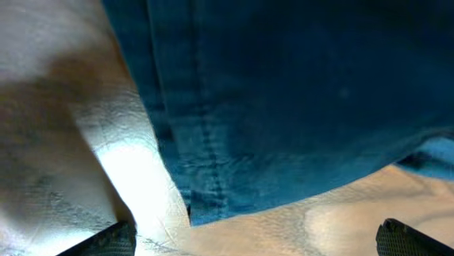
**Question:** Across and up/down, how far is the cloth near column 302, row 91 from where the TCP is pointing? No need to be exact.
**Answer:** 18 mm to the right, 47 mm up.

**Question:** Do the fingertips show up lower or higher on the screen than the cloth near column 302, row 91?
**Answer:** Lower.

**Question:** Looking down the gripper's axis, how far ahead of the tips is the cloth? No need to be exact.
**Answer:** Around 22 mm.

